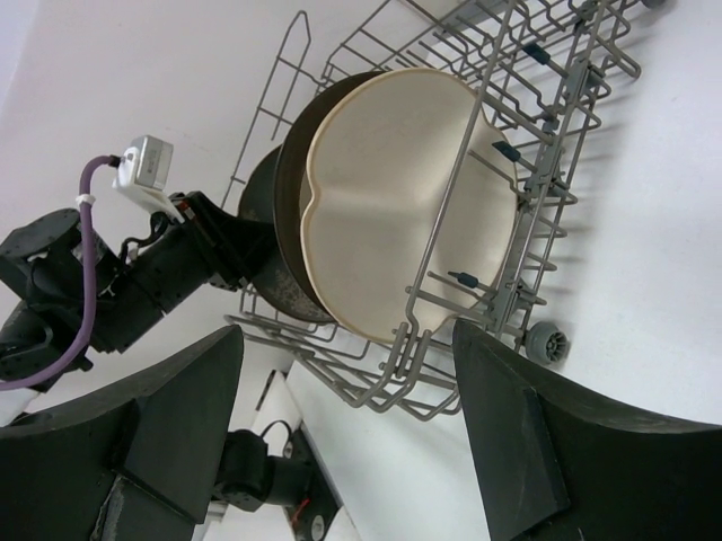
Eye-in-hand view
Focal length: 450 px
### Does the brown-rimmed plate at (x=291, y=180) appear closer to the camera than the rack at (x=372, y=389) in this picture?
(A) Yes (B) No
B

### I'd like to know which is nearer the camera: the spot at pixel (x=190, y=251) or the cream three-sectioned plate at (x=395, y=192).
(A) the spot at pixel (x=190, y=251) (B) the cream three-sectioned plate at (x=395, y=192)
B

### Give me the depth of the small grey wheel at (x=545, y=340).
(A) 9.5 in (B) 13.5 in
B

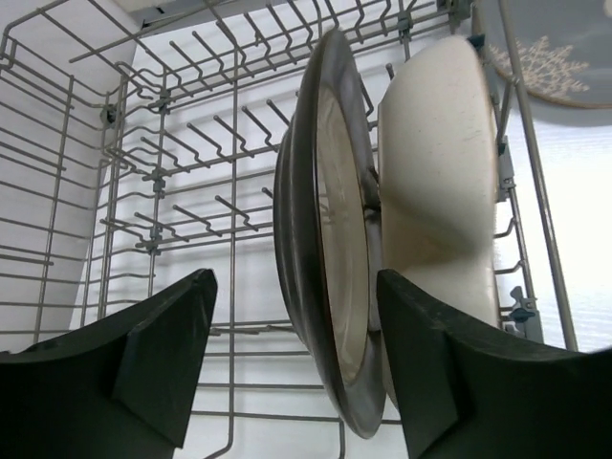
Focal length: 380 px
### Does the spot at pixel (x=520, y=193) appear closer to the camera than the cream sectioned plate at (x=440, y=209) in this picture?
(A) Yes (B) No
B

### I'd like to know which is nearer the camera: the spot at pixel (x=130, y=110) or the spot at pixel (x=528, y=43).
(A) the spot at pixel (x=130, y=110) (B) the spot at pixel (x=528, y=43)
B

### Give me the depth of the spot at pixel (x=278, y=384).
(A) 13.7 in (B) 7.9 in
A

